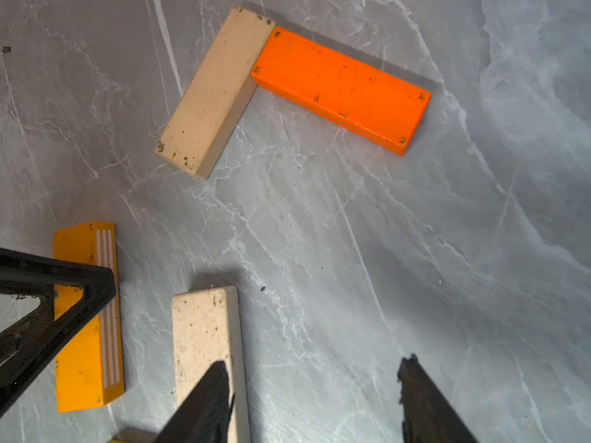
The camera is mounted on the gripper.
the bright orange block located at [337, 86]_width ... 31 mm
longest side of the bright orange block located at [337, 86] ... 88 mm
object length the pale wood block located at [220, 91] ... 88 mm
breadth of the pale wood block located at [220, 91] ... 32 mm
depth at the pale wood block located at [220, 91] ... 174 mm
